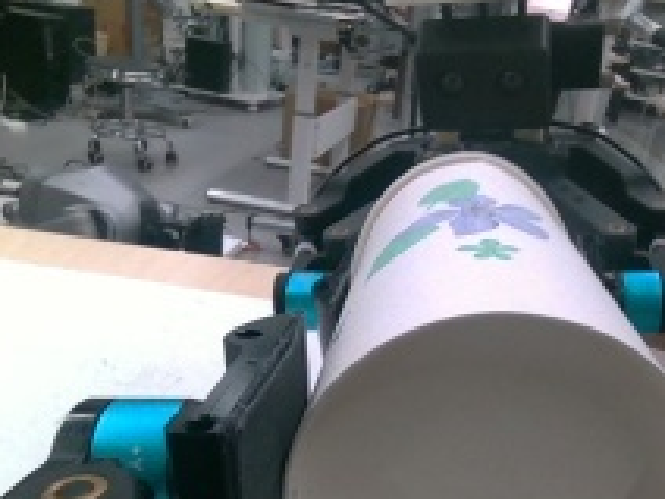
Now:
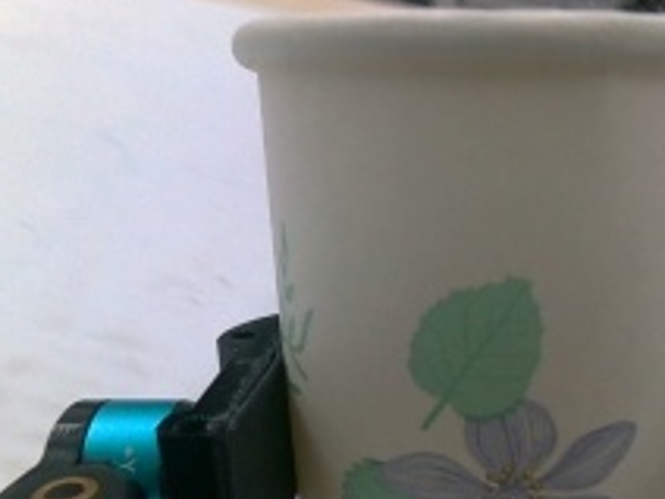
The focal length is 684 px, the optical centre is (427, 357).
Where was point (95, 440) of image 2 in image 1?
on the gripper
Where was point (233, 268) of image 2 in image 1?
out of view
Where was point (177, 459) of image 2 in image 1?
on the gripper
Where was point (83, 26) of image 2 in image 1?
out of view
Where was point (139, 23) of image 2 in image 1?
out of view
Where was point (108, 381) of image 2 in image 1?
out of view
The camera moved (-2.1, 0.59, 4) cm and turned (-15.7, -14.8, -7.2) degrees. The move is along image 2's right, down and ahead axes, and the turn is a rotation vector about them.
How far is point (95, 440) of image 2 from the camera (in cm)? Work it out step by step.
In image 1: it moves with the camera, so can't triangulate
Depth ≈ 8.0 cm
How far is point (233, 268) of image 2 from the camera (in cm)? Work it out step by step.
In image 1: out of view, so can't triangulate
Depth ≈ 27.1 cm
